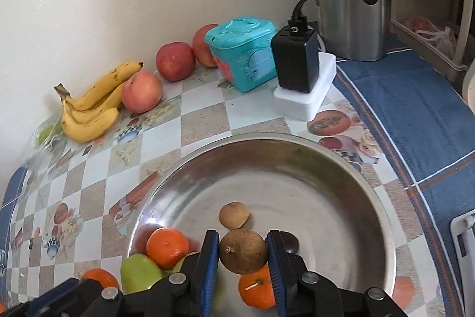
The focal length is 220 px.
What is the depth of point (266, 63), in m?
0.27
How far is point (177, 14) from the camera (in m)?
0.33
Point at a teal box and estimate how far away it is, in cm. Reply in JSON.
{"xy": [240, 44], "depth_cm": 22.6}
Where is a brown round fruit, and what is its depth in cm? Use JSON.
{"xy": [242, 248], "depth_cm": 10.8}
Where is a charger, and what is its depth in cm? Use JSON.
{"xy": [294, 44], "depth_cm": 17.5}
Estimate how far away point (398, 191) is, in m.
0.17
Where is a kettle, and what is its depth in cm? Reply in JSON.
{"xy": [354, 20], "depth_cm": 23.4}
